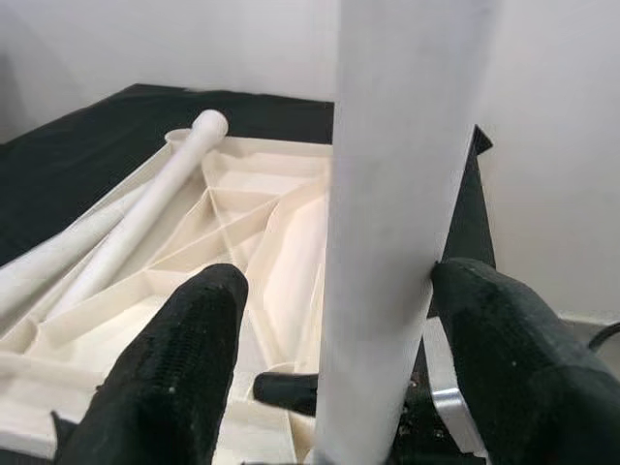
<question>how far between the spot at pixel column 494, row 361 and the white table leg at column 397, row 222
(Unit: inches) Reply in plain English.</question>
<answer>The distance of the spot at pixel column 494, row 361 from the white table leg at column 397, row 222 is about 1.3 in.</answer>
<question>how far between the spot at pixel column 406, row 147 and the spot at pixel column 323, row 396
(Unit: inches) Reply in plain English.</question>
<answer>The distance of the spot at pixel column 406, row 147 from the spot at pixel column 323, row 396 is about 3.4 in.</answer>
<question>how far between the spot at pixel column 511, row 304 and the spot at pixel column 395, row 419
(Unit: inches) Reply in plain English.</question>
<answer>The distance of the spot at pixel column 511, row 304 from the spot at pixel column 395, row 419 is about 2.9 in.</answer>
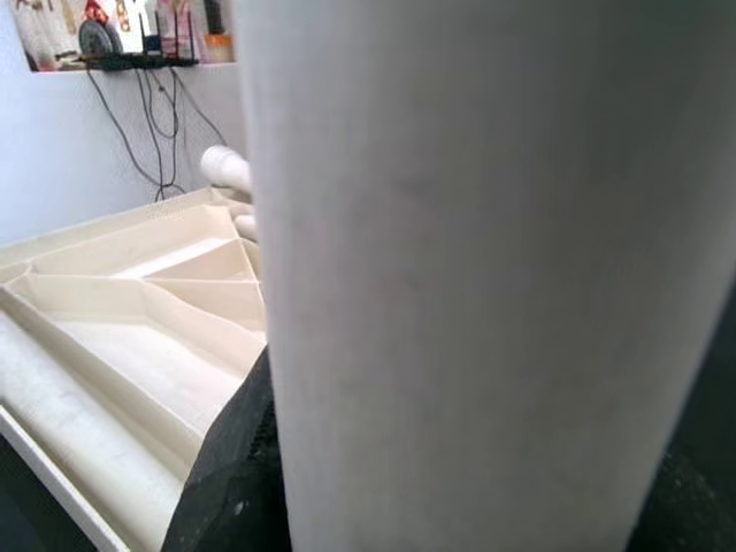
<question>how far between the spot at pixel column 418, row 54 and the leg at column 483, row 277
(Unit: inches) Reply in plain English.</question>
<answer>The distance of the spot at pixel column 418, row 54 from the leg at column 483, row 277 is about 0.9 in.</answer>
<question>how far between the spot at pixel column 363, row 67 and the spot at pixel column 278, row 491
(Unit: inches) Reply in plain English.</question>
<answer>The distance of the spot at pixel column 363, row 67 from the spot at pixel column 278, row 491 is about 2.2 in.</answer>
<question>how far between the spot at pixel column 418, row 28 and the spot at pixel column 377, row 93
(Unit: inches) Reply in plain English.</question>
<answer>The distance of the spot at pixel column 418, row 28 from the spot at pixel column 377, row 93 is about 0.3 in.</answer>
